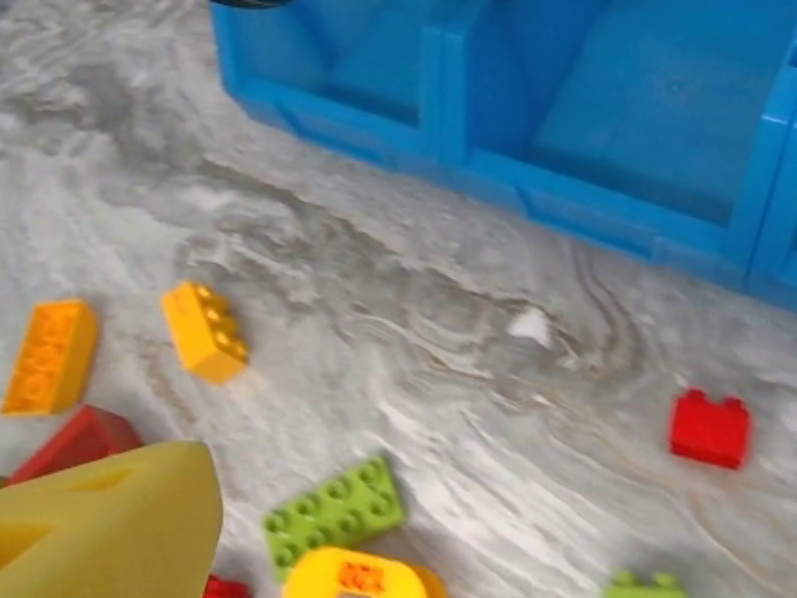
Prompt: After rotating this photo by 360 degrees, is the lime green brick at pixel (x=357, y=505) to the right or left of the red lego brick at pixel (x=711, y=433)?
Response: left

Prompt: From the viewpoint of someone facing the lens, which side is the lime green brick at pixel (x=357, y=505) on when compared to the red lego brick at pixel (x=711, y=433), left or right?
Response: right

Prompt: To get the blue bin at pixel (x=794, y=77) out of the picture by the shortest sideways route, do I slide it left or right?
Response: right

